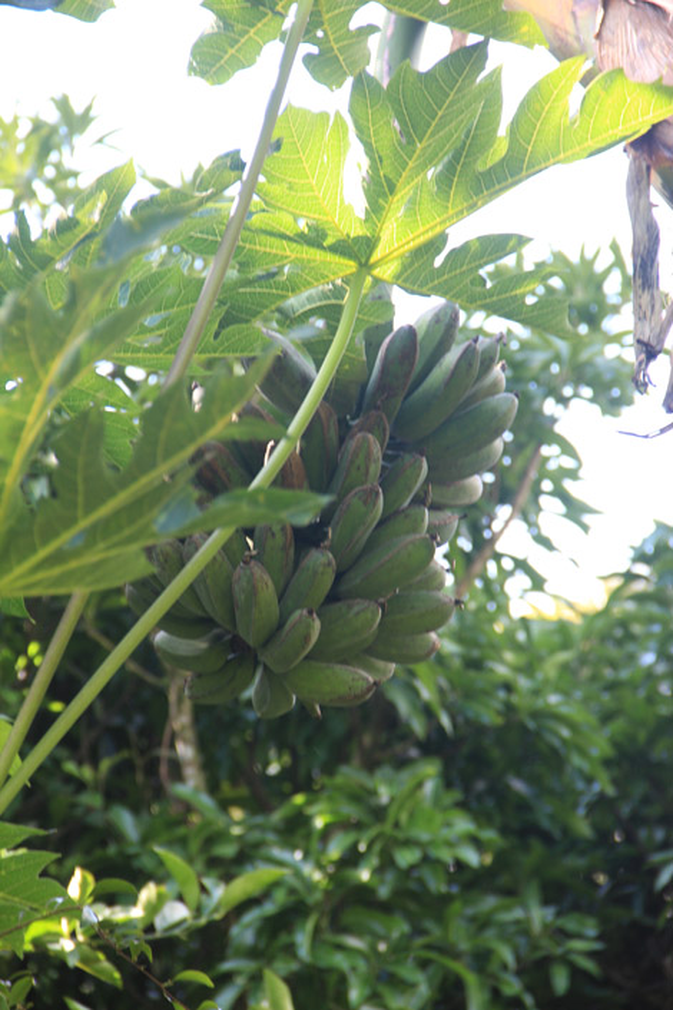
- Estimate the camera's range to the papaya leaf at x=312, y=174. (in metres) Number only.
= 1.40
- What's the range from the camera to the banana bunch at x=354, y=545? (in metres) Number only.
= 1.36
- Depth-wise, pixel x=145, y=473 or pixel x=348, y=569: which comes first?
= pixel x=145, y=473
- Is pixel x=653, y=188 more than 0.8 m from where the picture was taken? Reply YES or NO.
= YES
